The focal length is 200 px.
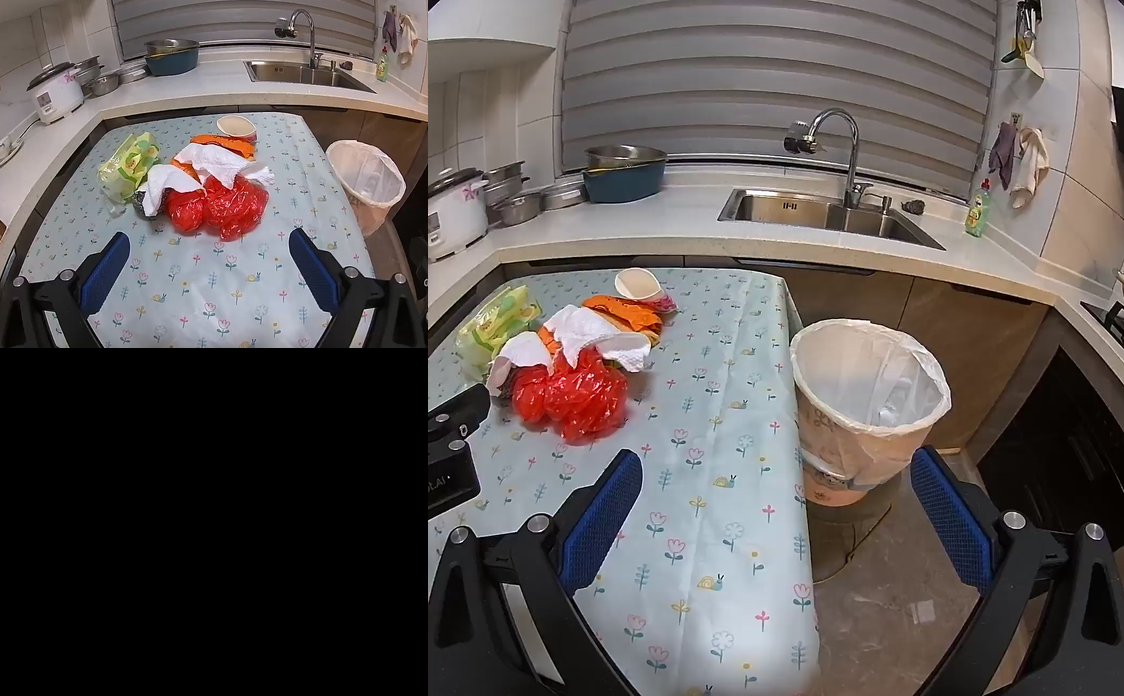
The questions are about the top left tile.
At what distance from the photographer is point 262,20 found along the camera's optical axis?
86.7cm

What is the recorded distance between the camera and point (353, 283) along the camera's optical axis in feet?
0.192

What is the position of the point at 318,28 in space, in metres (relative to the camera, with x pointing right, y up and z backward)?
(0.635, 0.867, -0.848)

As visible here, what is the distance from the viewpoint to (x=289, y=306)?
21.2cm

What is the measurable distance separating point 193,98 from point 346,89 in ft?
1.941

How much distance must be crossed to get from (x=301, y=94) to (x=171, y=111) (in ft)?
1.414

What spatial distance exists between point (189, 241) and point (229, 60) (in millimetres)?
1032

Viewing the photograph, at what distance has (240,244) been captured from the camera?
295mm

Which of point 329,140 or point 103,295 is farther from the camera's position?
point 329,140

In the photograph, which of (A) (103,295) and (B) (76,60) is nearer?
(A) (103,295)

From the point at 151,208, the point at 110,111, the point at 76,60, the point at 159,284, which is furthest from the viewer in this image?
the point at 76,60

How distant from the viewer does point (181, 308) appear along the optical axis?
0.225 meters

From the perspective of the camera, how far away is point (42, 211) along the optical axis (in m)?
0.382

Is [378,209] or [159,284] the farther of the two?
[378,209]

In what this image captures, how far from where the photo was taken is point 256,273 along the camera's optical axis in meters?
0.256

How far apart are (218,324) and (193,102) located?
0.591 metres

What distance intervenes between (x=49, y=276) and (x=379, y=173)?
864 mm

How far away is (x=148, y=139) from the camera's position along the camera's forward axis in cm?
38.3

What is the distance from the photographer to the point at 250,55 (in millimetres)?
977

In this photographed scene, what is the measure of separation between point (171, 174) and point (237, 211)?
12.8cm

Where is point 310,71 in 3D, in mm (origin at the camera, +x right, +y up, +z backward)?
(533, 556, -905)

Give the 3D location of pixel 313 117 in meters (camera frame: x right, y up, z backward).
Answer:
(0.355, 0.201, -0.629)

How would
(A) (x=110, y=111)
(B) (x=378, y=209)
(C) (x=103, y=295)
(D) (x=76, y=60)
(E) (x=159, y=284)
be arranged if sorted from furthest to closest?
1. (D) (x=76, y=60)
2. (A) (x=110, y=111)
3. (B) (x=378, y=209)
4. (E) (x=159, y=284)
5. (C) (x=103, y=295)
